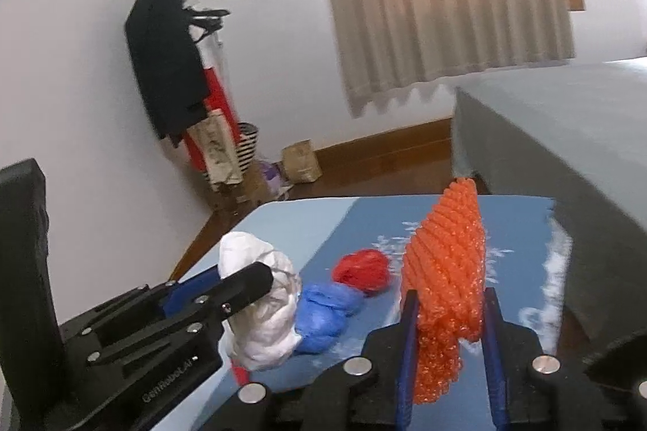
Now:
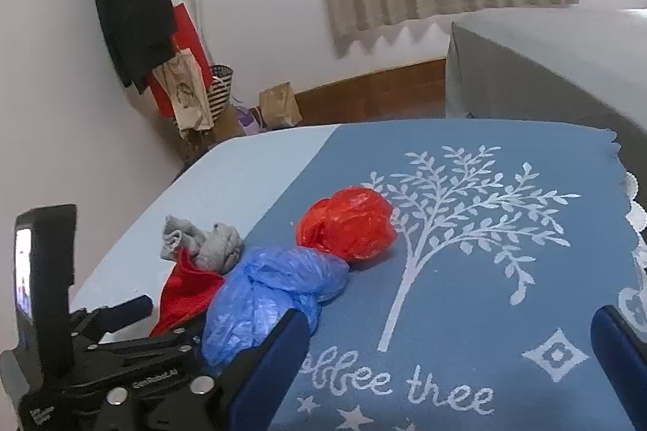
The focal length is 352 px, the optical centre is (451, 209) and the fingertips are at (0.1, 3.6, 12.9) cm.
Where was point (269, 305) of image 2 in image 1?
[319, 314]
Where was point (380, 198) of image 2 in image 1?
[384, 255]
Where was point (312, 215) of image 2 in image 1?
[342, 264]
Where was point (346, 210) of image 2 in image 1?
[363, 261]
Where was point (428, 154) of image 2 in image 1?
[419, 223]
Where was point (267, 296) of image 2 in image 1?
[318, 309]
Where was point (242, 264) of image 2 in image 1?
[302, 290]
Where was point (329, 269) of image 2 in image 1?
[353, 295]
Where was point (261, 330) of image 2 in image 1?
[315, 329]
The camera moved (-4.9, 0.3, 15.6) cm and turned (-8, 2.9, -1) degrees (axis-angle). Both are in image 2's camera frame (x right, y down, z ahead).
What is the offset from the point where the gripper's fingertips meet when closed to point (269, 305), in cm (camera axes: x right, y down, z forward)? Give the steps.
Match in image 1: (319, 314)
Lens distortion: too large to triangulate
Depth by eye ≈ 17.6 cm
Right of the camera ≈ -10.4 cm
Down from the camera ≈ 5.4 cm
From the fingertips = (right, down, depth) - fingertips = (-10.4, 5.4, 17.6) - (0.1, 3.6, 12.9) = (-10.5, 1.8, 4.7) cm
If I closed now, would that point be between the fingertips? no
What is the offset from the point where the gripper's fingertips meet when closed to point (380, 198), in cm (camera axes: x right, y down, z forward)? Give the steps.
Match in image 1: (384, 255)
Lens distortion: too large to triangulate
Depth by eye ≈ 22.8 cm
Right of the camera = (x - centre x) × depth / focal length = (380 - 451) × 22.8 / 352 = -4.6 cm
Down from the camera = (y - centre y) × depth / focal length = (198 - 209) × 22.8 / 352 = -0.7 cm
From the fingertips = (right, down, depth) - fingertips = (-4.6, -0.7, 22.8) - (0.1, 3.6, 12.9) = (-4.7, -4.3, 9.9) cm
If I closed now, would that point be between the fingertips? no
